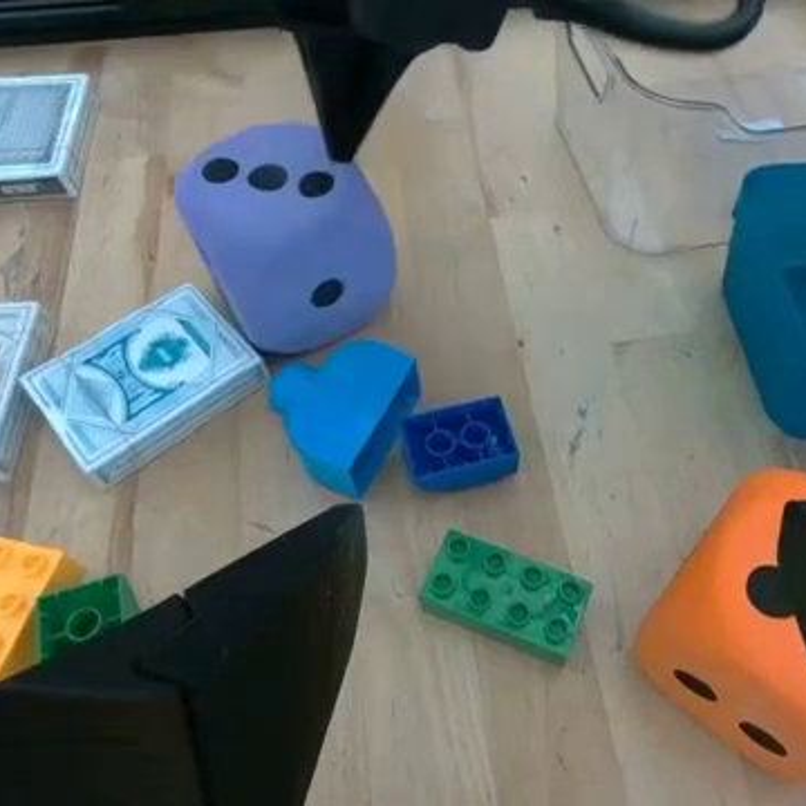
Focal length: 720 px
<question>Does the green brick @ (x=493, y=592) have a width above 1.6cm? Reply YES or NO.</question>
<answer>YES</answer>
<question>Is the blue brick @ (x=460, y=439) less than 10cm wide? Reply YES or NO.</question>
<answer>YES</answer>
<question>Which direction on screen, down or up, brings the green brick @ (x=493, y=592) to the blue brick @ (x=460, y=439)?</question>
<answer>up</answer>
